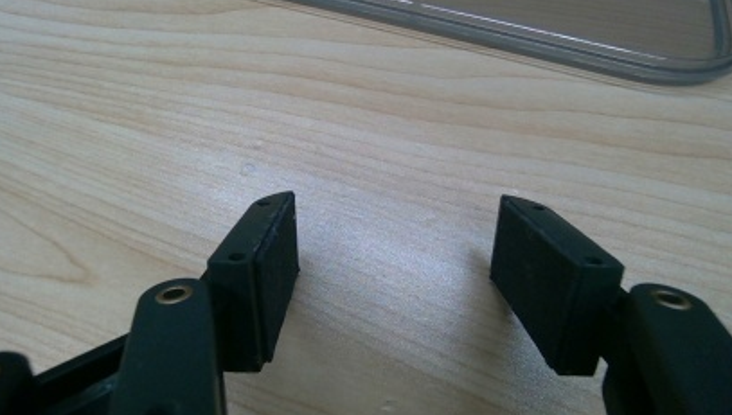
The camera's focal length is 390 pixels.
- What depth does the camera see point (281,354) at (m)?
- Depth: 0.10m.
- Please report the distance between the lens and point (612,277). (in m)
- Close to 0.07m.
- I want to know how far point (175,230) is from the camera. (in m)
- Roughly 0.12m from the viewpoint.
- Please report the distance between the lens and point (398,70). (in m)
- I'd estimate 0.15m.
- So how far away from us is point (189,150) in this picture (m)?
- I'd say 0.13m.
